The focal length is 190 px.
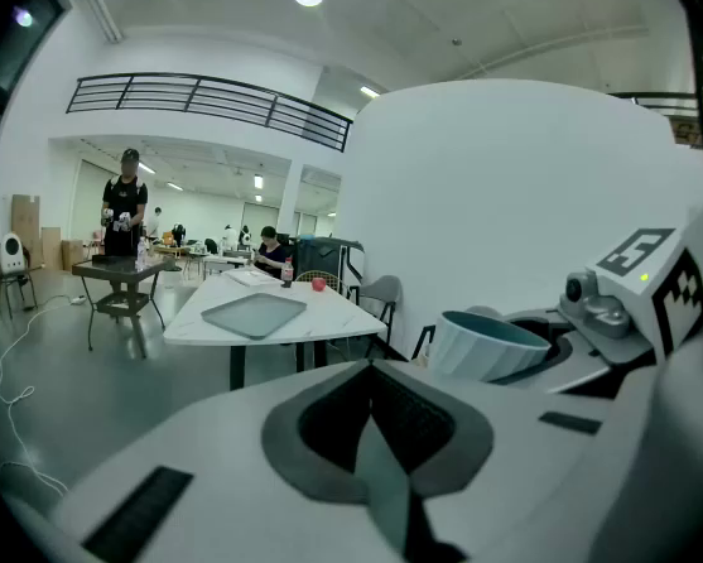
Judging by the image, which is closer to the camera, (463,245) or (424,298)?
(463,245)

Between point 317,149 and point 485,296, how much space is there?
11.168 feet

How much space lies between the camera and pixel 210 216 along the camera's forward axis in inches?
186.93

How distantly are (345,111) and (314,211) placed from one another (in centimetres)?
313.8

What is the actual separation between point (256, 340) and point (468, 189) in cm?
162.6

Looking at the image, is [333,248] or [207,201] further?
[207,201]

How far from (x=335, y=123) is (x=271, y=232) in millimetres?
2668

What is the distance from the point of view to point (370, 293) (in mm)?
1953

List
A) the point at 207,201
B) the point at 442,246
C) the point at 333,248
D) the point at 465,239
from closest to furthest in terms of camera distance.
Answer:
the point at 465,239
the point at 442,246
the point at 333,248
the point at 207,201

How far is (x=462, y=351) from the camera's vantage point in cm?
9.9

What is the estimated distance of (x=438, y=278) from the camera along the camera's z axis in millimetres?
1458

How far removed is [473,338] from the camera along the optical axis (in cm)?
9.4

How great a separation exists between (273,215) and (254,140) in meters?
3.12

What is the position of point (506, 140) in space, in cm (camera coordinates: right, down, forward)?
(111.4, -101.3, 91.0)

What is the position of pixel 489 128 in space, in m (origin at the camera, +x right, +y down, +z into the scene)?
(1.072, -1.205, 1.008)

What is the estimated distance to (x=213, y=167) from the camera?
348.1 cm

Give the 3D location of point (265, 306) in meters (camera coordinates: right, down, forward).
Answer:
(-0.335, 0.098, 0.717)

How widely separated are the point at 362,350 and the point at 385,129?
291.1 cm

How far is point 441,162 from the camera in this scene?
1.43 m

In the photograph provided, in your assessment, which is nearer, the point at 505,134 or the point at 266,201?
the point at 505,134

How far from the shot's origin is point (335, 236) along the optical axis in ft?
10.52

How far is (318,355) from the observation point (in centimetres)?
78.8

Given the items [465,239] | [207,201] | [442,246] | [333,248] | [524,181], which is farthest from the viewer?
[207,201]
